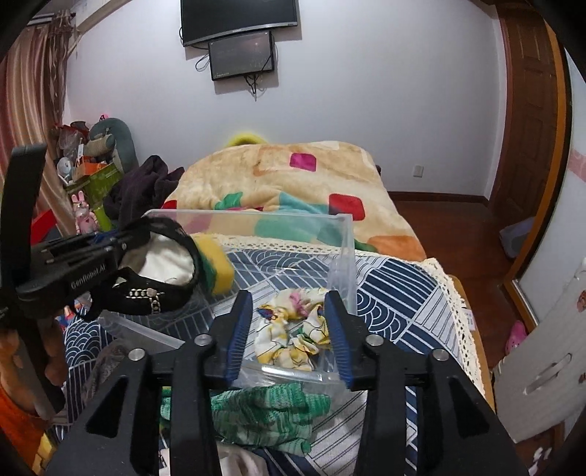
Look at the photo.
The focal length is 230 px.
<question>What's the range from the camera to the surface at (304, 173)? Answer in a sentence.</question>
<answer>The depth of the surface at (304, 173) is 63.0 cm.</answer>
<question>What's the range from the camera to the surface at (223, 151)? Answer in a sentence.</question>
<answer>The depth of the surface at (223, 151) is 77.1 cm.</answer>
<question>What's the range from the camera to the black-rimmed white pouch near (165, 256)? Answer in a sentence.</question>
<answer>The depth of the black-rimmed white pouch near (165, 256) is 19.1 cm.</answer>
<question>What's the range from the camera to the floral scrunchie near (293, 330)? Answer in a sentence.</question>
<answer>The depth of the floral scrunchie near (293, 330) is 18.2 cm.</answer>
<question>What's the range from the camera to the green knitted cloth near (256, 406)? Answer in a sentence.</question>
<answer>The depth of the green knitted cloth near (256, 406) is 9.3 cm.</answer>
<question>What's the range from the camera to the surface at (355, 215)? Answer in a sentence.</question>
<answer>The depth of the surface at (355, 215) is 49.1 cm.</answer>
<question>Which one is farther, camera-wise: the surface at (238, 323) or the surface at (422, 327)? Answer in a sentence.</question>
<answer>Of the two, the surface at (238, 323) and the surface at (422, 327), the farther is the surface at (422, 327).</answer>
